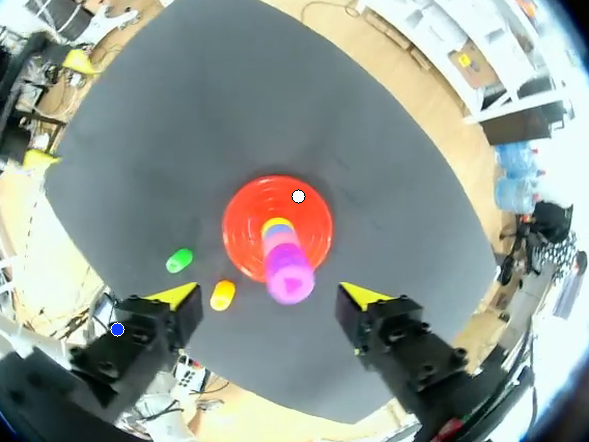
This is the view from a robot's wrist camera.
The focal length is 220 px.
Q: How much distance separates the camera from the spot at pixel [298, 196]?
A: roughly 32.9cm
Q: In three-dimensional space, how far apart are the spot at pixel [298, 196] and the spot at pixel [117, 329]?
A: roughly 29.0cm
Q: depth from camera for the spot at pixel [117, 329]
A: roughly 6.4cm
